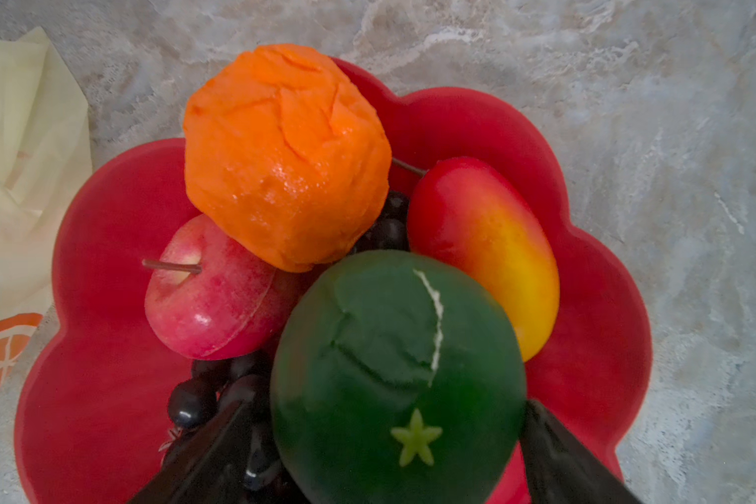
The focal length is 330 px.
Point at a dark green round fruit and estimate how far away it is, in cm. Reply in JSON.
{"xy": [388, 349], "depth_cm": 8.0}
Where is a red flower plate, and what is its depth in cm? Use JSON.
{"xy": [103, 378], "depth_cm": 14.9}
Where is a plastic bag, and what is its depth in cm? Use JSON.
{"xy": [4, 163], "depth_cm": 18.7}
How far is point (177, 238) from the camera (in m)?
0.140
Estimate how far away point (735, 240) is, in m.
0.192
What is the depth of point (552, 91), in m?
0.194
